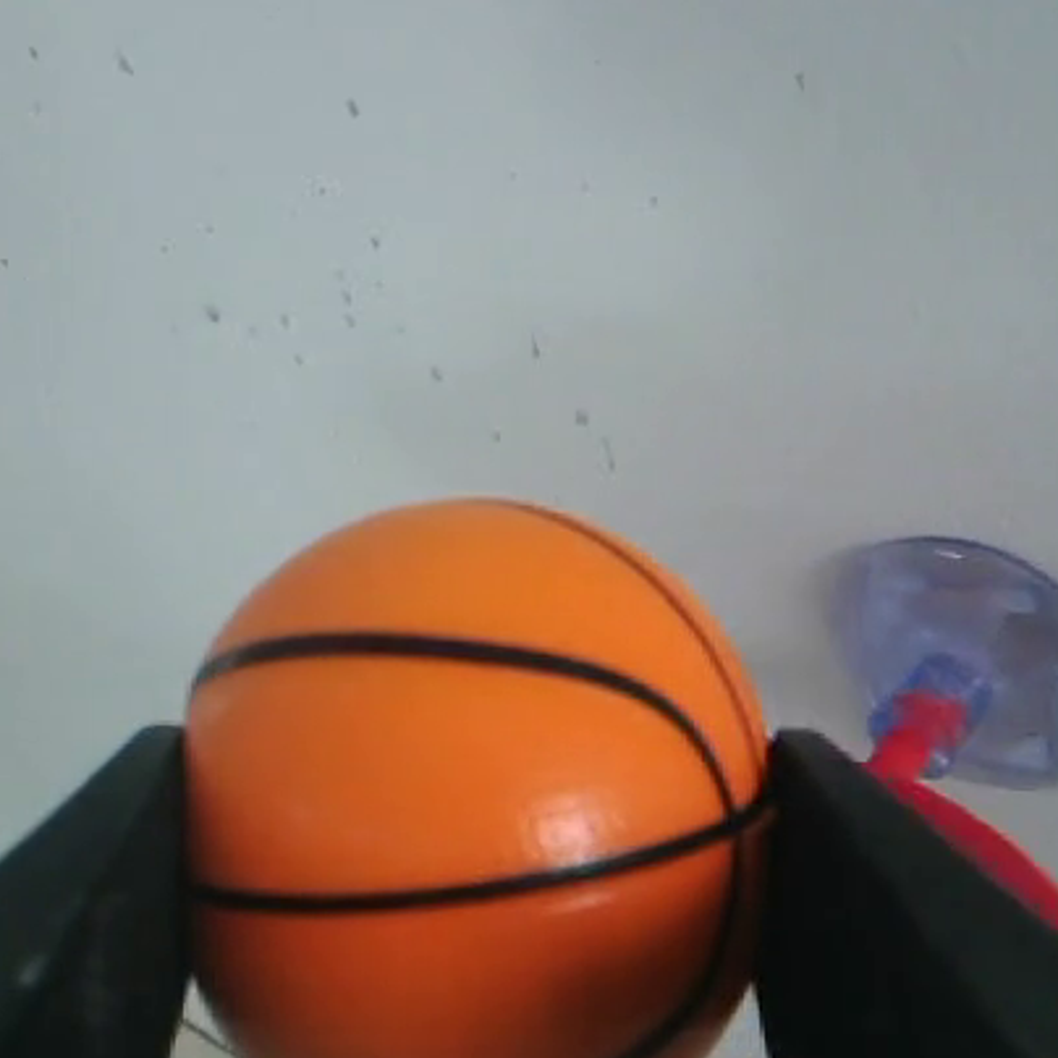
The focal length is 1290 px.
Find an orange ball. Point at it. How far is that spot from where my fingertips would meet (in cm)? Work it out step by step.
Where the fingertips would meet: pixel (480, 821), depth ~ 12.0 cm
Orange ball: pixel (480, 752), depth ~ 9.7 cm
Forward = object depth - fingertip depth = 9.7 - 12.0 = -2.3 cm
Right of the fingertips ~ 0.0 cm
Down from the fingertips ~ -1.1 cm
Total distance = sqrt(forward**2 + right**2 + down**2) = sqrt((-2.3)**2 + 0.0**2 + (-1.1)**2) = 2.5 cm
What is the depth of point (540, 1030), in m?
0.071
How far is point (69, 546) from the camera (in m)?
0.341
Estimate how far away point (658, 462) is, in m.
0.199
